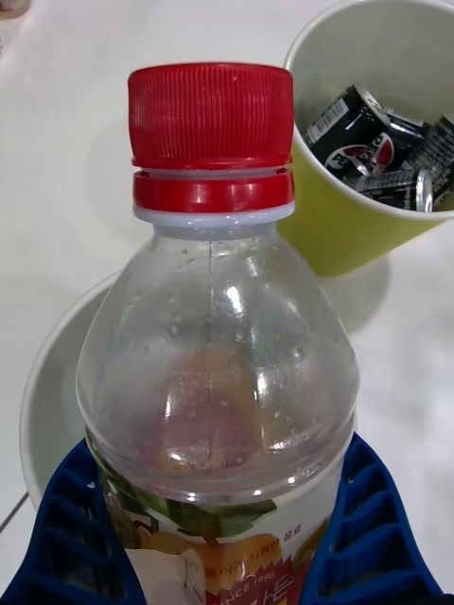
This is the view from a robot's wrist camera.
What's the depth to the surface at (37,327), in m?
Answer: 0.450
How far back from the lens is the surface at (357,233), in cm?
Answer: 32.8
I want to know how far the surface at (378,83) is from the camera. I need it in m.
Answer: 0.380
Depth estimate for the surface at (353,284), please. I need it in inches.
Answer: 19.5
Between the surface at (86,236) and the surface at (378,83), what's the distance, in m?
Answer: 0.380
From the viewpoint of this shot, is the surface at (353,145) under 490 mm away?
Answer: yes
